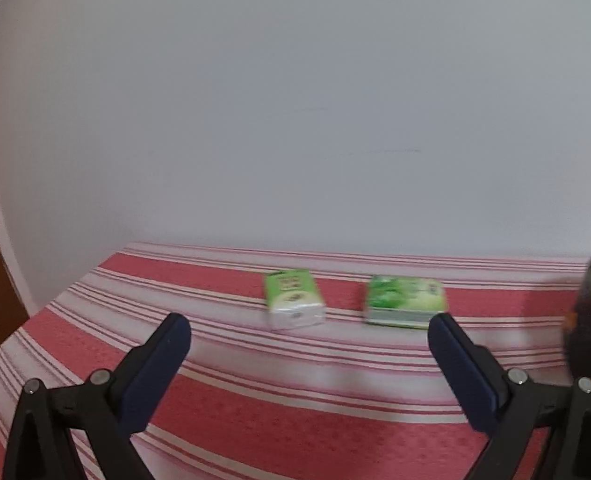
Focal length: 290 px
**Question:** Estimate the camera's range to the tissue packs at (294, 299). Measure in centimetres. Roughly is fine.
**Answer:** 25 centimetres

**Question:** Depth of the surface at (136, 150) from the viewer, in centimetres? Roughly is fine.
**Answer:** 43 centimetres

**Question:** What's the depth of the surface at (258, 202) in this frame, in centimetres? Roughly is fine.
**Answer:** 42 centimetres

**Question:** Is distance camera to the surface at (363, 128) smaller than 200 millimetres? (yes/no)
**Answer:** no

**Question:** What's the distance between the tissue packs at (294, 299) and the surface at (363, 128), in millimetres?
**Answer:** 221 millimetres

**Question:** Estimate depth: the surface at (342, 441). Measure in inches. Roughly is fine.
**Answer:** 6 inches

